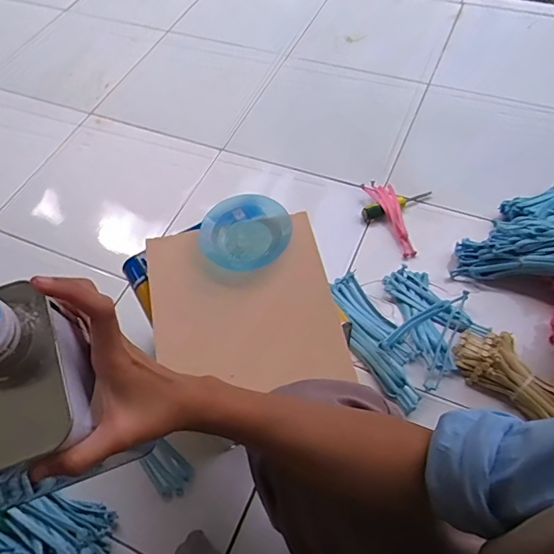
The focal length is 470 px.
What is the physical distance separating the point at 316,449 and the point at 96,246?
130.9cm

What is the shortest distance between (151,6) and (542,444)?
187.0 cm

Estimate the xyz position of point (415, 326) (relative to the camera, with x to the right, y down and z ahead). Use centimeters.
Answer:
(23.8, 8.4, 80.1)

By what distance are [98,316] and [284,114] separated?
48.80 inches

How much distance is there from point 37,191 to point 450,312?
3.876 feet

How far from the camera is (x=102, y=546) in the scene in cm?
67.6

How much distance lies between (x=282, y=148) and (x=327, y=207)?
0.555m

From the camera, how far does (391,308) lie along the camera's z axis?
836 millimetres

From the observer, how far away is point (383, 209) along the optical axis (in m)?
0.949

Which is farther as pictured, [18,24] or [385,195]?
[18,24]

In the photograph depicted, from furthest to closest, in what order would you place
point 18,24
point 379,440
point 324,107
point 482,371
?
point 18,24 > point 324,107 > point 482,371 > point 379,440

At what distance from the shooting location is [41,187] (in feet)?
4.450

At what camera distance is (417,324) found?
0.803 m

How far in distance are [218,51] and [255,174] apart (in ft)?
1.573

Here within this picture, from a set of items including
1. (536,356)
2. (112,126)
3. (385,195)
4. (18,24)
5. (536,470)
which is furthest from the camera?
(18,24)

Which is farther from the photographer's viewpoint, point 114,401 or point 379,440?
point 379,440

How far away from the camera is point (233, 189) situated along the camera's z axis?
1.121 m

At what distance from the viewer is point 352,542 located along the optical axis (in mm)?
372

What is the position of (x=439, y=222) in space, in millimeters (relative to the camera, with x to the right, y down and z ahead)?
(332, -111, 951)

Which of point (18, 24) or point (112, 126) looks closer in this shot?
point (112, 126)

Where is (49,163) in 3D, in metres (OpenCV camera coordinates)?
(-0.637, -0.318, 1.309)

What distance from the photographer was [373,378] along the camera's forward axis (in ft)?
2.581

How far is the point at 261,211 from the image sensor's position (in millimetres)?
688
